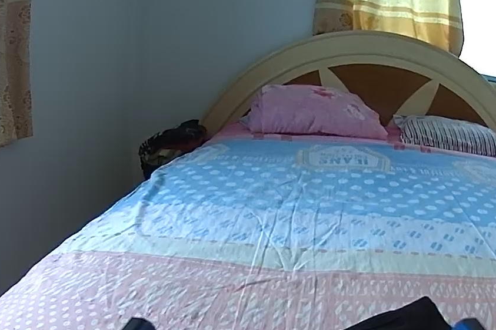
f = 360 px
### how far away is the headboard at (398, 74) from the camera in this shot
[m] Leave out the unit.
1.807

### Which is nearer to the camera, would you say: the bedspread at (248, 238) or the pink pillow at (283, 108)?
bedspread

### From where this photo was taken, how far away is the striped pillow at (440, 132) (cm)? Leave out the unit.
162.8

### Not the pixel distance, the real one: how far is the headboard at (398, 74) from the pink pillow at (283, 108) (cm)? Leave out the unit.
74.2

